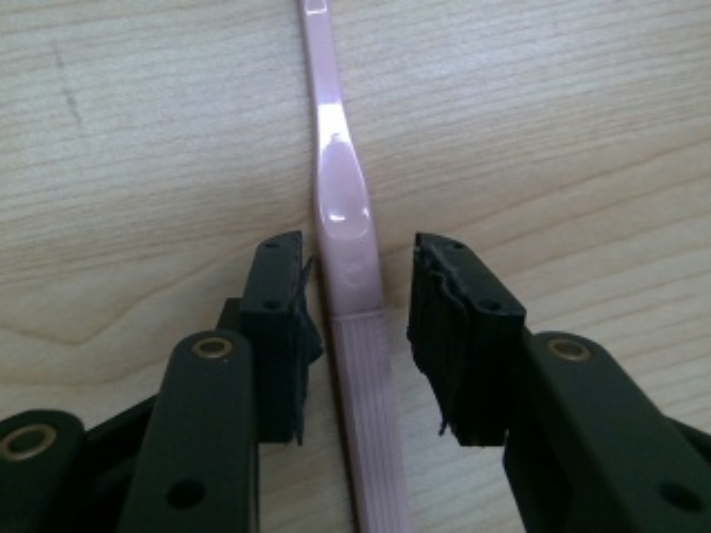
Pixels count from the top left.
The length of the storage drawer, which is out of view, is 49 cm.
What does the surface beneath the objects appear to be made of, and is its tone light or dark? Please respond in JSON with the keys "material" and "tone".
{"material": "wood or wood-effect", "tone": "light"}
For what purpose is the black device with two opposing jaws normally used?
It is normally used to grasp and hold objects.
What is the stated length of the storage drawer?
The stated length of the storage drawer is 49 cm.
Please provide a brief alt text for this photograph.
A slender, pale pink plastic handle lies between the two jaws of a black gripper.
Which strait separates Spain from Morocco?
The Strait of Gibraltar
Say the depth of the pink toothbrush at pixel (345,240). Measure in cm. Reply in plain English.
Close to 9 cm.
